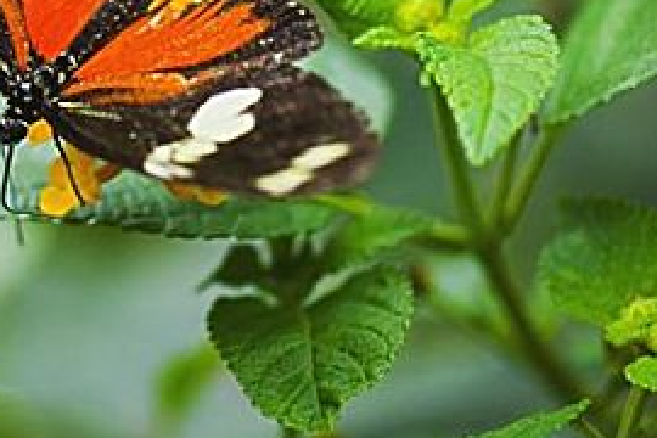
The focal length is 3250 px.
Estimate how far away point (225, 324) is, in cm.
35.0
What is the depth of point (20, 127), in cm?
34.5
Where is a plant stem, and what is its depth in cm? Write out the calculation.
Pixel: (500, 261)
Edge pixels: (431, 91), (565, 400)
Span in the image = √((565 - 431)² + (400 - 91)²) = 337 px
Real span ≈ 4.0 cm
Depth = focal length · real span / span in the image = 3250 · 4.0 / 337 = 38.6 cm
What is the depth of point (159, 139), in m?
0.323
